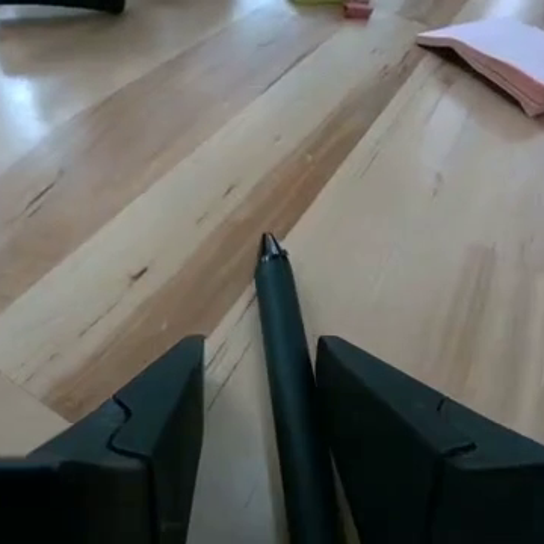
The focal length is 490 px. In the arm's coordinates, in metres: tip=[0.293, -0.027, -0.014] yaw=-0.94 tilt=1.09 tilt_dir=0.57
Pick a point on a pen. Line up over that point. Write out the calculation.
Pen: pixel (283, 363)
Going straight down, the gripper lands at: (267, 362)
Error right in the image ≈ 0.004 m
Error up in the image ≈ 0.000 m
Image right, in the arm's axes = (cos(yaw), sin(yaw)) = (cos(-0.94), sin(-0.94)) = (0.590, -0.808)
Image up, in the arm's axes = (-sin(yaw), cos(yaw)) = (0.808, 0.590)
Move = error right * image right + error up * image up = 0.004 * (0.590, -0.808) + 0.000 * (0.808, 0.590) = (0.002, -0.003) m
Target = tip + move = (0.293, -0.027) + (0.002, -0.003) = (0.295, -0.030) m
Distance to move = sqrt(0.002^2 + (-0.003)^2) = 0.004 m
Already lined up (within 0.02 m)? 0.004 < 0.02, so yes
